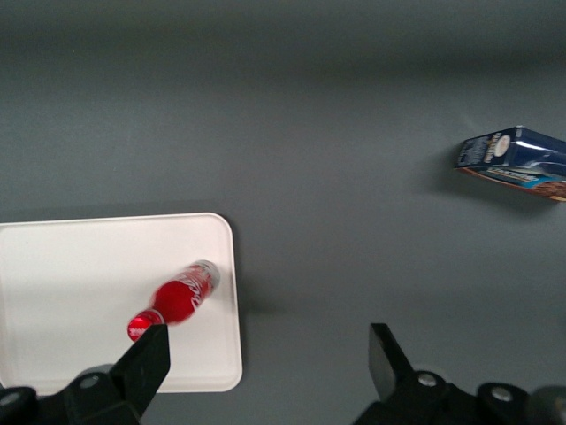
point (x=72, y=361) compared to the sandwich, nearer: not visible
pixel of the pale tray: (x=80, y=275)
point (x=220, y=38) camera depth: 18.3 inches
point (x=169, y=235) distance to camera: 19.3 inches
